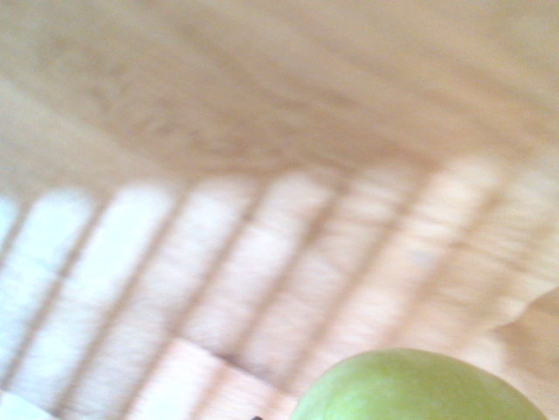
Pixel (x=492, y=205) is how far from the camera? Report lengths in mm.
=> 146 mm
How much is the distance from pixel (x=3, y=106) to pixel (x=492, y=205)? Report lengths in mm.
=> 137 mm
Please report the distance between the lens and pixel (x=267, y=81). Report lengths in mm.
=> 146 mm
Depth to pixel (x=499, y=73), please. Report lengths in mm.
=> 144 mm
